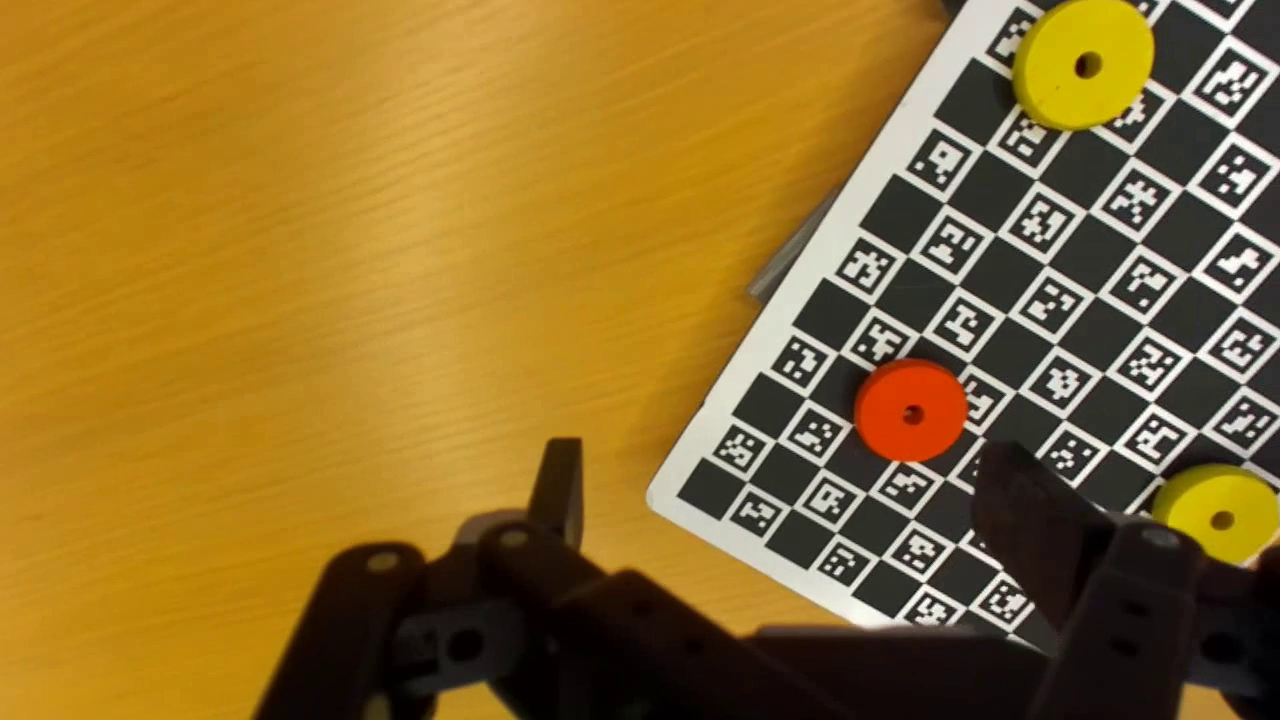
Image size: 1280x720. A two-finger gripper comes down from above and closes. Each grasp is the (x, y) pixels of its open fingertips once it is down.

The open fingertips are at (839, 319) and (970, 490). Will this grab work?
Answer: Yes

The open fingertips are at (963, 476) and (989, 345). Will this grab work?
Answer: No

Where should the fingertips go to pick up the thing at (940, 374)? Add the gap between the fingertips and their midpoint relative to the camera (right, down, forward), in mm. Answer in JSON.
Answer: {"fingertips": [[832, 445], [986, 362]], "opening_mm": 59, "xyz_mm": [94, 14, 261]}

